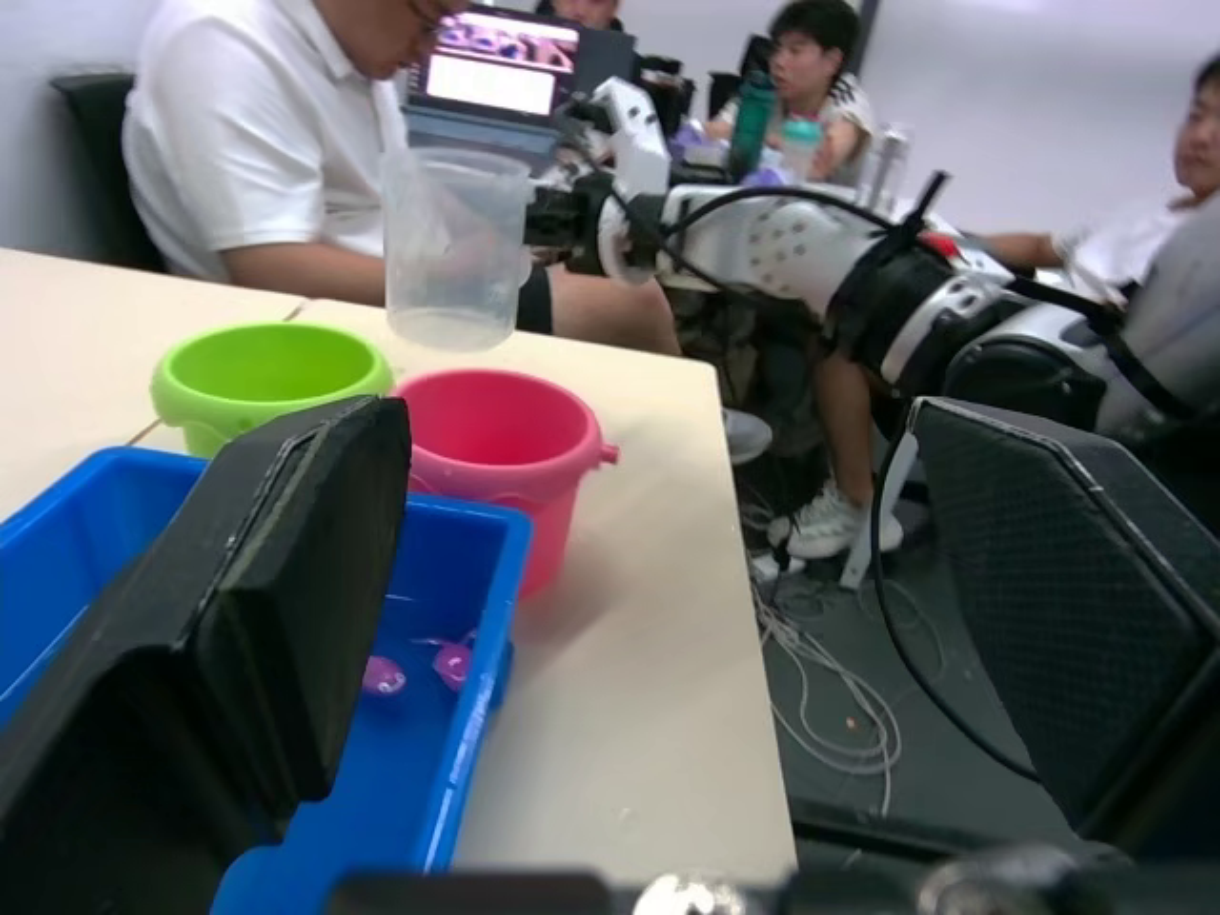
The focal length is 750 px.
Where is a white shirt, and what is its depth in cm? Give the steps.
Location: (256, 132)
Edges: (124, 141), (405, 141)
Span in the image = 405 - 124 = 281 px
Actual span ≈ 32.2 cm
Distance = focal length × actual span / span in the image = 750 × 32.2 / 281 = 85.9 cm
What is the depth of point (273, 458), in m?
0.069
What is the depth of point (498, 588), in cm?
27.8
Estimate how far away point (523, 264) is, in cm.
42.5
